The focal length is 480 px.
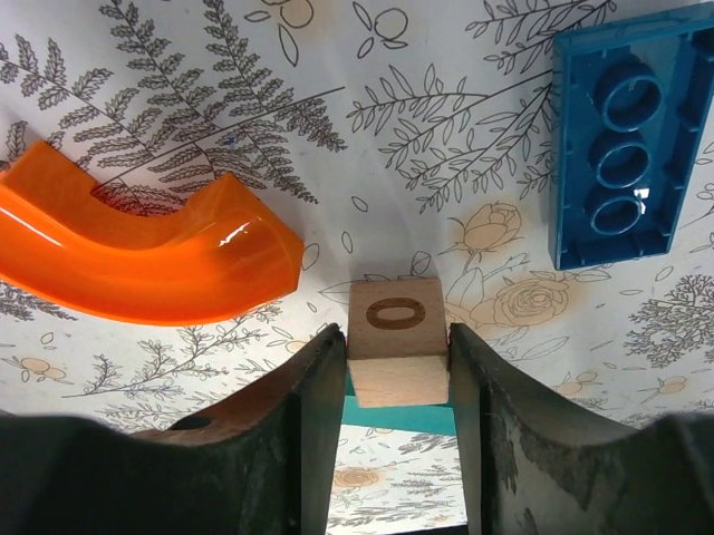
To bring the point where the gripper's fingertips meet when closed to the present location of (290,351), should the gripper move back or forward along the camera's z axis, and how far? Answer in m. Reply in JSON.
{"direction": "forward", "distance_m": 0.041}

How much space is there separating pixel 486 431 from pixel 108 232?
104 millimetres

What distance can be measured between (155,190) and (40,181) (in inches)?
1.00

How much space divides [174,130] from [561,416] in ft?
0.353

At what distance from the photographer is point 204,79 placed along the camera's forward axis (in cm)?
11.3

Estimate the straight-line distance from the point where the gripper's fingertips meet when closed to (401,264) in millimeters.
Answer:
22

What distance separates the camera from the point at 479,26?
3.97 inches

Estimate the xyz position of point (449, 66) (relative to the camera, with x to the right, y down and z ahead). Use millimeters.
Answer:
(21, -45, 107)

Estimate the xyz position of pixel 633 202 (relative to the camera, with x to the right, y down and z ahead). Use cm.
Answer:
(7.1, -1.7, 11.8)

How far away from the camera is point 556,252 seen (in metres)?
0.128

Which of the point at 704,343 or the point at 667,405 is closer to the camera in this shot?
the point at 704,343

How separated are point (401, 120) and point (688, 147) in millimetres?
67

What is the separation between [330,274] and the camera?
0.157 m

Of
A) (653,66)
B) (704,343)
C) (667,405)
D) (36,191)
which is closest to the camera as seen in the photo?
(653,66)

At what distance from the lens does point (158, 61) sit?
0.110 metres

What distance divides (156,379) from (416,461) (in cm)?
14.4

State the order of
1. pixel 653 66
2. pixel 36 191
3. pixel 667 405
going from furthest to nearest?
pixel 667 405
pixel 36 191
pixel 653 66

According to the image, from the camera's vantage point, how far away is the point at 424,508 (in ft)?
1.049

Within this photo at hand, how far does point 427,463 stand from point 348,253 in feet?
0.546

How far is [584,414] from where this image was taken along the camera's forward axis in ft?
0.245

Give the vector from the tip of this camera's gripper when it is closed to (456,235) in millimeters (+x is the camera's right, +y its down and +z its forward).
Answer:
(18, -30, -5)

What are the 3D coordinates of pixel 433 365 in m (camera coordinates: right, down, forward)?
(0.022, 0.029, 0.140)

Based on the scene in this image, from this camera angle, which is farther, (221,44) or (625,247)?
(625,247)

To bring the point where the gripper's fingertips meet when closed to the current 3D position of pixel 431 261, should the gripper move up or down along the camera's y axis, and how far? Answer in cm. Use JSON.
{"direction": "up", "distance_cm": 2.2}

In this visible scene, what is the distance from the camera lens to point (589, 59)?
3.79 inches

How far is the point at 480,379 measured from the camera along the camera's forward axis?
0.093 meters
